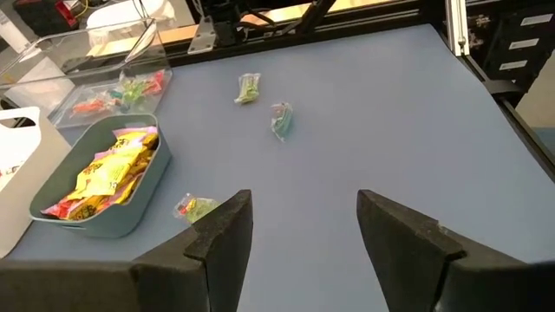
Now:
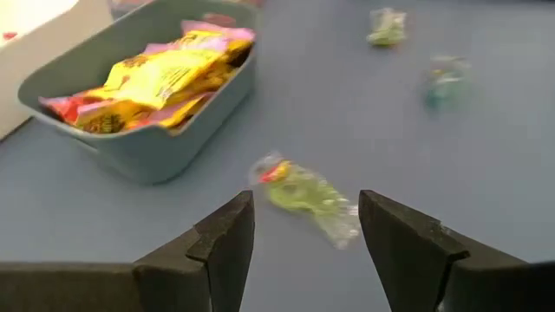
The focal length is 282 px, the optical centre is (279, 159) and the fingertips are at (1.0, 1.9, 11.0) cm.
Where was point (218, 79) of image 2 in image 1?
[143, 163]
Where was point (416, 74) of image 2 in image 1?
[268, 117]
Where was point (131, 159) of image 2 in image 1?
[105, 227]
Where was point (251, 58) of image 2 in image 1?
[161, 142]
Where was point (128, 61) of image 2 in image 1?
[86, 169]
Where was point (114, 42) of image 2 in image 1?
[75, 160]
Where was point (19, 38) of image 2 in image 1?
[16, 172]
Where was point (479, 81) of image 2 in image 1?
[302, 110]
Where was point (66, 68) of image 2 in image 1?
[50, 186]
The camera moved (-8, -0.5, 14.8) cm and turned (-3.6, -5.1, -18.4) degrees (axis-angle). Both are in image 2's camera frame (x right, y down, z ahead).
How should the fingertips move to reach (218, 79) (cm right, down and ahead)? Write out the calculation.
Same point in image 1: (143, 163)
Lens distortion: small
With the camera's turn undone = (143, 163) rotated by (3.6, 5.1, 18.4) degrees = (180, 108)
Disparity in x = 180 - 218 = -38 px
Pixels from centre = 180 - 279 = -99 px
Depth = (focal length * move right - pixels from centre * move ahead) / disparity = (282 * (-8) - (-99) * 14.8) / (-38) = (-2256 - (-1465.2)) / (-38) = -790.8 / (-38) = 20.8 cm
Right of the camera = (x - centre x) * depth / focal length = (218 - 279) * 20.8 / 282 = -4.5 cm
Down from the camera = (y - centre y) * depth / focal length = (79 - 159) * 20.8 / 282 = -5.9 cm
Offset = (right, down, depth) - fingertips = (-4.5, -5.9, 20.8) - (1.0, 1.9, 11.0) = (-5.5, -7.8, 9.8) cm
Is that point where the fingertips would close? no
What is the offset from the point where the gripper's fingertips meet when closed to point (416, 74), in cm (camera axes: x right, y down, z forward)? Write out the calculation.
Same point in image 1: (268, 117)
Lens distortion: small
With the camera's turn undone = (268, 117) rotated by (3.6, 5.1, 18.4) degrees = (310, 102)
Disparity in x = 310 - 416 = -106 px
Pixels from centre = 310 - 279 = 31 px
Depth = (focal length * move right - pixels from centre * move ahead) / disparity = (282 * (-8) - 31 * 14.8) / (-106) = (-2256 - 458.8) / (-106) = -2714.8 / (-106) = 25.6 cm
Right of the camera = (x - centre x) * depth / focal length = (416 - 279) * 25.6 / 282 = 12.4 cm
Down from the camera = (y - centre y) * depth / focal length = (74 - 159) * 25.6 / 282 = -7.7 cm
Offset = (right, down, depth) - fingertips = (12.4, -7.7, 25.6) - (1.0, 1.9, 11.0) = (11.4, -9.6, 14.6) cm
Is that point where the fingertips would close? no
